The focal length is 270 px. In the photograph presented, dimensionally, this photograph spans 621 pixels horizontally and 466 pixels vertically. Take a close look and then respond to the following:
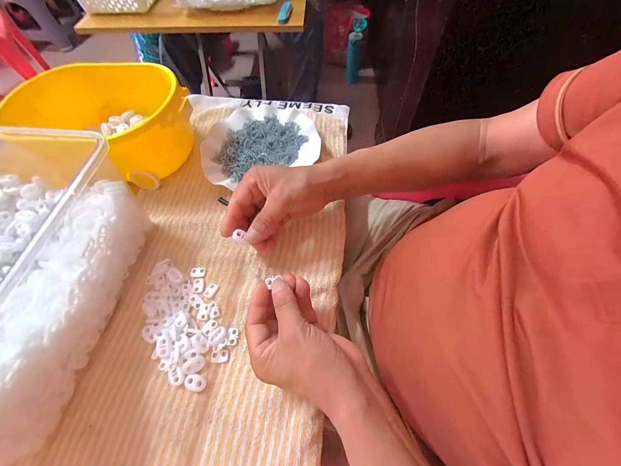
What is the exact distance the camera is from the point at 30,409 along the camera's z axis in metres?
0.231

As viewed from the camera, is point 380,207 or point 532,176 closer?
point 532,176

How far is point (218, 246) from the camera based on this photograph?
1.176ft

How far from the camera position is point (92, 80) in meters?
0.408

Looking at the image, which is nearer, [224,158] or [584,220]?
[584,220]

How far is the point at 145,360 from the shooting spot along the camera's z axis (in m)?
0.299

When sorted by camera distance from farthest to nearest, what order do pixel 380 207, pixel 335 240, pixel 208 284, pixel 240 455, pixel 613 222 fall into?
pixel 380 207 > pixel 335 240 > pixel 208 284 > pixel 240 455 > pixel 613 222

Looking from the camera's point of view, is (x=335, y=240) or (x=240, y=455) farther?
(x=335, y=240)

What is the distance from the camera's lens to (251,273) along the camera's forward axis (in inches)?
13.37

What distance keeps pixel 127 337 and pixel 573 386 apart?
410mm

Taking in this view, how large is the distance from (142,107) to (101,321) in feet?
1.147

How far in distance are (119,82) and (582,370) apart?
24.36 inches

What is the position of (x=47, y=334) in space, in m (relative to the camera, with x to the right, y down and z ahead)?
(-0.235, 0.091, 0.238)

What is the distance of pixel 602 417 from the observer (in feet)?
0.494

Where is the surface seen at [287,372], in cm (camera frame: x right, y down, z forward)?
(-1.9, 11.9, 22.6)

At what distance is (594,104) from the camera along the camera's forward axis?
0.223 meters

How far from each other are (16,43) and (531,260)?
231.7 centimetres

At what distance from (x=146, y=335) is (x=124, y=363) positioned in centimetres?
3.8

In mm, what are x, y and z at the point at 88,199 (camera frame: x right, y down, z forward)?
(-246, -37, 295)

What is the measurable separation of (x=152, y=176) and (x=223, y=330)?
0.825 feet

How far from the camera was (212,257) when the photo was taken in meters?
0.350

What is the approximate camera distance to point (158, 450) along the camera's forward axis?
255mm

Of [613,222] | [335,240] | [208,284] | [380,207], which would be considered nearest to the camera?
[613,222]
